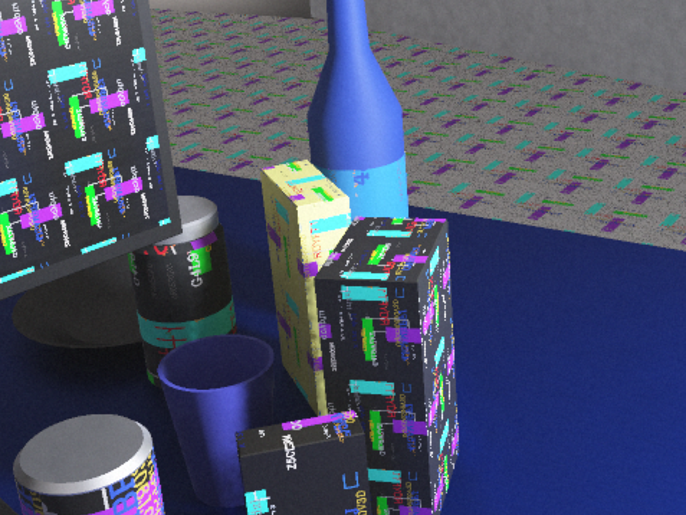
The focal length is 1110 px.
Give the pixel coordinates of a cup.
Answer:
[217, 409]

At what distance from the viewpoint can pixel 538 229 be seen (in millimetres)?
1109

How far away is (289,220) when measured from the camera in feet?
2.557

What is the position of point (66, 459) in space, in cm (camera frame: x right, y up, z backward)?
(-14.7, -10.7, -59.9)

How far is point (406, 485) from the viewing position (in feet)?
2.221

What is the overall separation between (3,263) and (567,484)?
38.6 cm

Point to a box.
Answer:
(296, 258)

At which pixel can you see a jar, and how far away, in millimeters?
(183, 285), 827 millimeters

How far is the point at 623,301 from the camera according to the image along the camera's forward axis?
95.1 cm

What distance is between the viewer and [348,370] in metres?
0.654

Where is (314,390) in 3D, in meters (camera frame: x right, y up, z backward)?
(-0.021, -0.097, -0.816)

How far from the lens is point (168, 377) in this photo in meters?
0.728

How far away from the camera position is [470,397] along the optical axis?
2.724 feet

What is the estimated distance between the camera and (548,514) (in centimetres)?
69.7
